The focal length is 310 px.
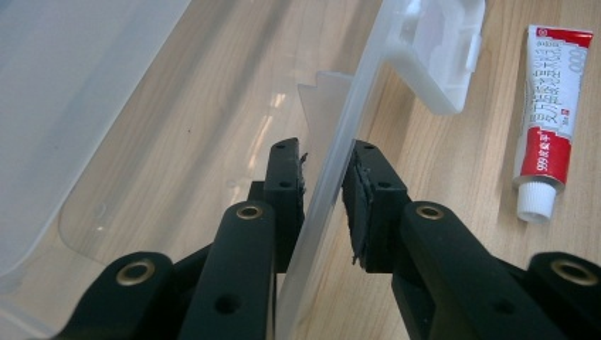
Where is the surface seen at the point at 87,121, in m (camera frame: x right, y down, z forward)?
(-0.155, -0.036, 0.222)

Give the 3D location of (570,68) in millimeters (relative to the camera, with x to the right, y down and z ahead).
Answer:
(153, -58, 173)

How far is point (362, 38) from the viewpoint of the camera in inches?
8.67

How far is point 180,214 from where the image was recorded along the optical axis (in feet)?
0.620

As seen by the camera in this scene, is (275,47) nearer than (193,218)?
No

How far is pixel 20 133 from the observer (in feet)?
0.733

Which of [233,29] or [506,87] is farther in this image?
[233,29]

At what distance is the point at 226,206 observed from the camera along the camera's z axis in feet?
0.613

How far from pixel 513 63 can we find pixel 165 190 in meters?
0.237

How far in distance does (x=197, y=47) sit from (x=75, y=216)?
0.147 m

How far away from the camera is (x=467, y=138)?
18.1cm

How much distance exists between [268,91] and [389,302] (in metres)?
0.151

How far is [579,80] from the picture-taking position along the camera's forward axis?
170 millimetres

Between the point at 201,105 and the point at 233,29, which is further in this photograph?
the point at 233,29

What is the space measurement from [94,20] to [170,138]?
0.471 ft

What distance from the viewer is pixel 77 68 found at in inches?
9.44

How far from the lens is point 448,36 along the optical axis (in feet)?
0.460

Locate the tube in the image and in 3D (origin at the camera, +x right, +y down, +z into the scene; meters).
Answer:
(553,121), at (0.131, -0.026, 0.158)
